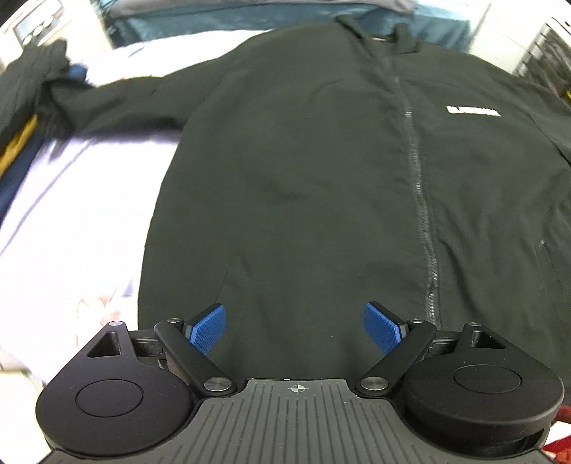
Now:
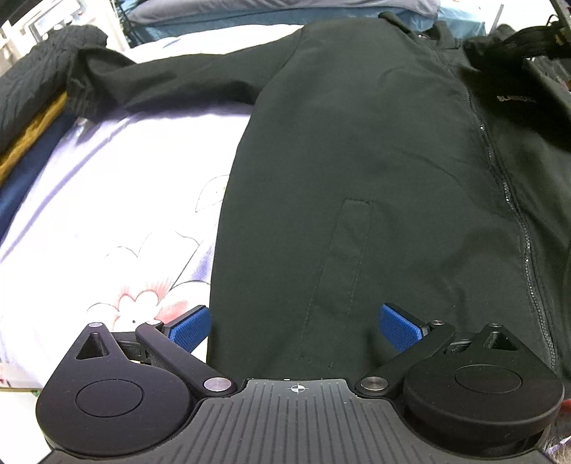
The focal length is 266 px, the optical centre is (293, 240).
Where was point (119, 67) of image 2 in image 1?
[79, 92]
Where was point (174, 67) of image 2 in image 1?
[125, 90]
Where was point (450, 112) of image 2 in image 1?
[380, 131]
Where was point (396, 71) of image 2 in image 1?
[330, 87]
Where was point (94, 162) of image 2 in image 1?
[61, 182]
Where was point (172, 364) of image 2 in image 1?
on the gripper
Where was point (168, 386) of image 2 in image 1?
on the gripper
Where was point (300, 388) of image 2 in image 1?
on the gripper
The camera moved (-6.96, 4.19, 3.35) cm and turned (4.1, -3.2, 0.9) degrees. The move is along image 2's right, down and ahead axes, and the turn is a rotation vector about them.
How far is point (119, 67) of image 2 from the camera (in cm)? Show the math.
In image 1: (79, 92)
Lens distortion: too large to triangulate
Depth ≈ 27.1 cm
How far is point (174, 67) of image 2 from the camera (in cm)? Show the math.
In image 1: (125, 90)
Lens distortion: too large to triangulate
Depth ≈ 27.7 cm
